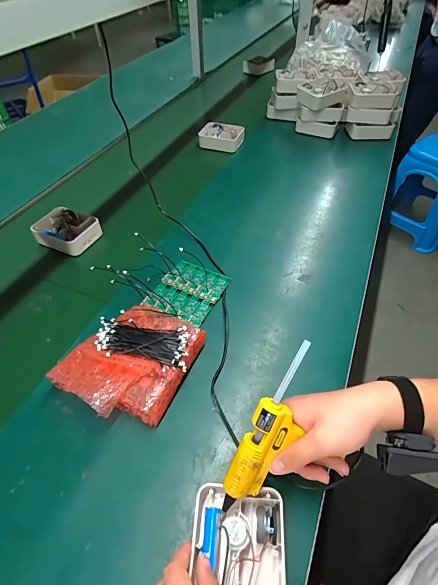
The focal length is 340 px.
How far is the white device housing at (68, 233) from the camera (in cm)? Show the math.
Opposite edges: (38, 220), (95, 241)
Actual size ≈ 14.0 cm
Size in the image = √((95 - 38)² + (241 - 220)²) = 61 px
Depth = focal length × actual size / size in the image = 340 × 14.0 / 61 = 78.0 cm
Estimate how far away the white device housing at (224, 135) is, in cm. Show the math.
Opposite edges: (197, 133), (243, 141)
Actual size ≈ 14.6 cm
Size in the image = √((243 - 197)² + (141 - 133)²) = 47 px
Depth = focal length × actual size / size in the image = 340 × 14.6 / 47 = 105.6 cm
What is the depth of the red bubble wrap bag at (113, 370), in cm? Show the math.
Opposite edges: (158, 311), (99, 415)
Actual size ≈ 18.9 cm
Size in the image = √((158 - 99)² + (415 - 311)²) = 120 px
Depth = focal length × actual size / size in the image = 340 × 18.9 / 120 = 53.5 cm
